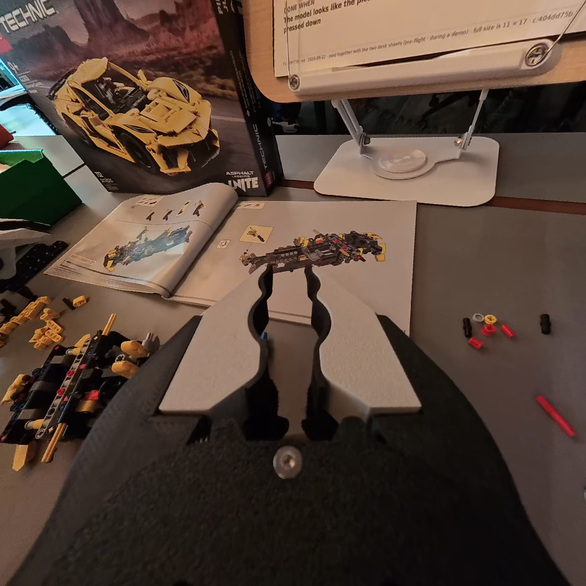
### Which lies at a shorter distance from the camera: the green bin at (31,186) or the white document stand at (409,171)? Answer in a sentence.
I'd say the white document stand.

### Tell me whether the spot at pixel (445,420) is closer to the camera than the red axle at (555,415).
Yep

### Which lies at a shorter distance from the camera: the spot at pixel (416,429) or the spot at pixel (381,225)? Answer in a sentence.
The spot at pixel (416,429) is nearer the lens.

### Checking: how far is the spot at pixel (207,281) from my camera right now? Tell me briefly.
Roughly 295 millimetres.

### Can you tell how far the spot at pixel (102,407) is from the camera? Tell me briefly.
Estimated at 203 millimetres.

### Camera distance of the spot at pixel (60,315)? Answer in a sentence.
Its depth is about 319 millimetres.

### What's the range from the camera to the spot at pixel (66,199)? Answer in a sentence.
That's 495 millimetres.

